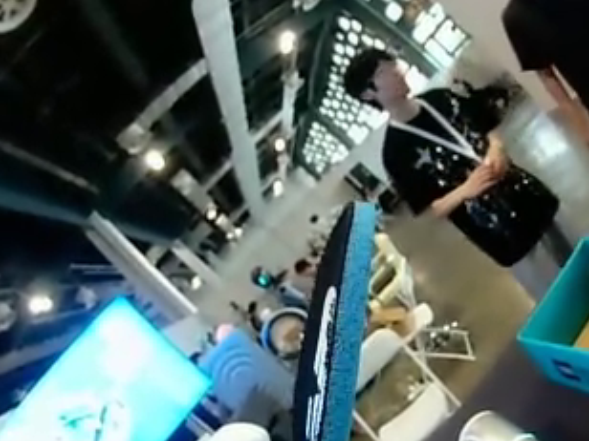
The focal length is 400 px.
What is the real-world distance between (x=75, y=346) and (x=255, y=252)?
5.760 metres

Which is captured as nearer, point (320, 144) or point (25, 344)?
point (25, 344)

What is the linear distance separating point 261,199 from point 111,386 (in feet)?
19.905

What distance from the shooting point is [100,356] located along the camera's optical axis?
65.53 inches

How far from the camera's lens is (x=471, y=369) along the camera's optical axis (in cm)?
233.7

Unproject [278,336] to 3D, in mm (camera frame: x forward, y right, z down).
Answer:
(3297, -143, 978)

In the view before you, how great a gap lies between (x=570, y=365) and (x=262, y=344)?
297.6cm

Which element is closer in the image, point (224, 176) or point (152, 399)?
point (152, 399)

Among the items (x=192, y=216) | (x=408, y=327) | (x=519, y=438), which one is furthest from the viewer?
(x=192, y=216)

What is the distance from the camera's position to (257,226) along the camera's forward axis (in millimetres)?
7488

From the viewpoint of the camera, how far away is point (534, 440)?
18.31 inches

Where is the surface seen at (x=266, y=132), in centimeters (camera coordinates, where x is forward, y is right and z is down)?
(772.0, -54.4, -172.4)

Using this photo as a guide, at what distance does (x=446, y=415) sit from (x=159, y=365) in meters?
1.340

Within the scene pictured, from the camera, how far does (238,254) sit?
7384 mm

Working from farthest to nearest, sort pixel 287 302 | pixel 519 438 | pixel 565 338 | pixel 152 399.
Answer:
pixel 287 302, pixel 152 399, pixel 565 338, pixel 519 438

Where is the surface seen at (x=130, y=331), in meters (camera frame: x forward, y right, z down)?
(1.773, -0.795, 0.498)

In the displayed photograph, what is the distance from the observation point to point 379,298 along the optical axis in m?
2.903

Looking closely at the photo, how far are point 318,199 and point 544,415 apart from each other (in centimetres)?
696.9

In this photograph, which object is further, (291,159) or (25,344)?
(291,159)

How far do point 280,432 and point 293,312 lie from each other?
107.4 cm

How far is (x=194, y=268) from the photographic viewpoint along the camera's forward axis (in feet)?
24.011

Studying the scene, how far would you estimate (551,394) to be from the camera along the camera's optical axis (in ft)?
2.087

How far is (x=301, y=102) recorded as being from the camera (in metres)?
7.705
